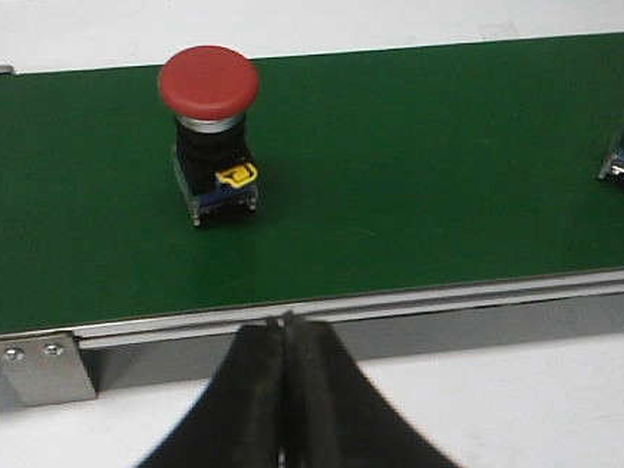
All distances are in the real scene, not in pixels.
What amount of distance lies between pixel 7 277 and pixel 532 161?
0.812 ft

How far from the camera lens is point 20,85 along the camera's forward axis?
0.35 metres

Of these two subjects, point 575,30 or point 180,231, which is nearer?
point 180,231

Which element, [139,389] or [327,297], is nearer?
[327,297]

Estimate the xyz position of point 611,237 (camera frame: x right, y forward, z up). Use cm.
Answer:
(13.4, 32.5, -0.1)

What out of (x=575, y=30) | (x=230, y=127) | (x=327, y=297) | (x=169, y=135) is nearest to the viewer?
(x=230, y=127)

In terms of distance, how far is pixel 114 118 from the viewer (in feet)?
1.14

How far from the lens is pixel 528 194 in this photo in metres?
0.34

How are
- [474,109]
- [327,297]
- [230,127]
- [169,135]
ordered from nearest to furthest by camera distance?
[230,127], [327,297], [169,135], [474,109]

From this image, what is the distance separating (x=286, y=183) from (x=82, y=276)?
0.10 metres

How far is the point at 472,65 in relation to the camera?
1.261 ft

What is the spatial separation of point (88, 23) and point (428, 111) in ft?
0.85

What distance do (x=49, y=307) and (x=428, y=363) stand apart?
0.19m

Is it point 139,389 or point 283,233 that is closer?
point 283,233

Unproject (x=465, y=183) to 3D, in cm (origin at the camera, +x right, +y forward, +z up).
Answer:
(7.3, 33.8, 2.4)

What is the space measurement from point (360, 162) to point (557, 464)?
0.548 feet

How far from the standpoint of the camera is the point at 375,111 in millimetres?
361

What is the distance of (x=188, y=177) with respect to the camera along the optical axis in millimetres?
293

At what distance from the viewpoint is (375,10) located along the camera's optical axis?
1.670 feet

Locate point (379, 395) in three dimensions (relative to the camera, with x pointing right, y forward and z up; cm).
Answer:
(0.9, 9.1, -2.0)

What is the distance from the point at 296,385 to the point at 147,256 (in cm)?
21.2

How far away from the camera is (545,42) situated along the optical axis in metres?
0.40

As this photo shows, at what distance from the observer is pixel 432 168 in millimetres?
342
